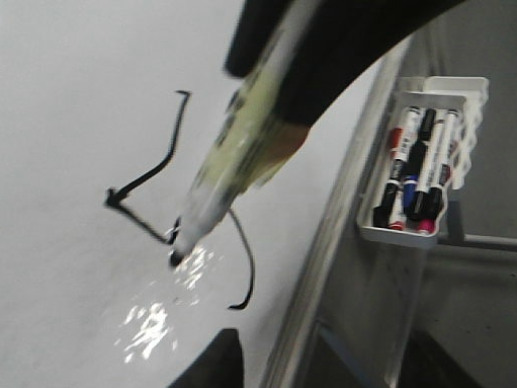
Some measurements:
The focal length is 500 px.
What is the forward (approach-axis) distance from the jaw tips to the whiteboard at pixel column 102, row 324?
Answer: 12.9 centimetres
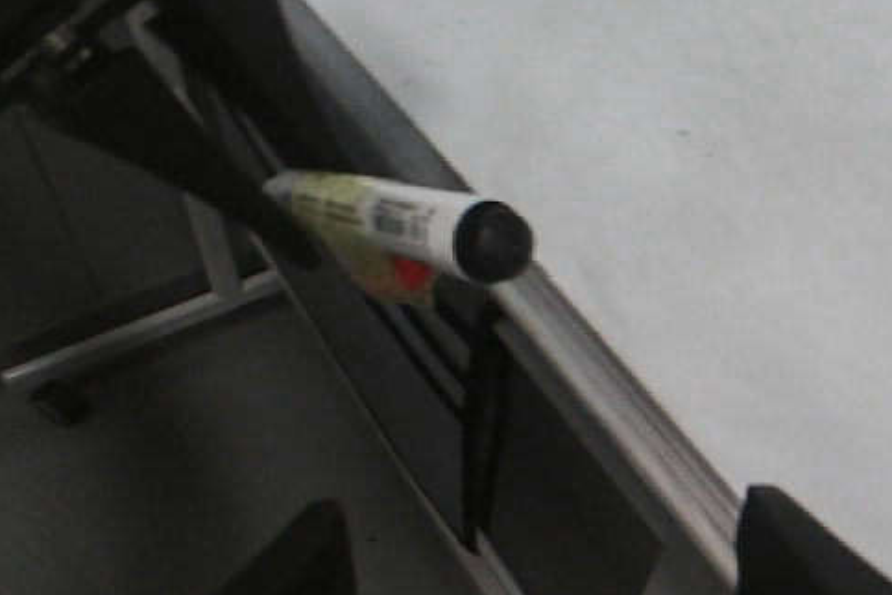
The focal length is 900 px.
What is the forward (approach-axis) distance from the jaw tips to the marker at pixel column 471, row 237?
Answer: 5.7 centimetres
